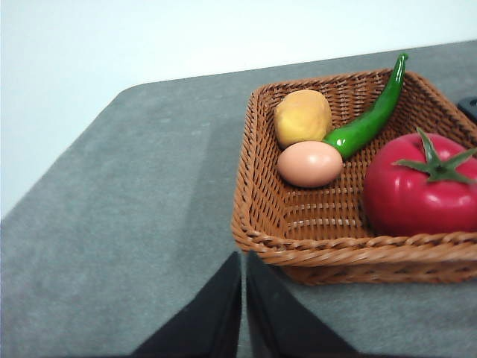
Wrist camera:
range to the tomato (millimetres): 215
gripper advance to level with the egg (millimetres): 183
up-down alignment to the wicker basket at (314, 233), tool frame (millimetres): down by 67
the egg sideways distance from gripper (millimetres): right by 58
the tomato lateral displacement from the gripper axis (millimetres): right by 101
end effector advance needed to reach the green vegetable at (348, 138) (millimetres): 231
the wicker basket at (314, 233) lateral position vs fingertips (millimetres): right by 56
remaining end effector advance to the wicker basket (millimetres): 139
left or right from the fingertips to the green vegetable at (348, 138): right
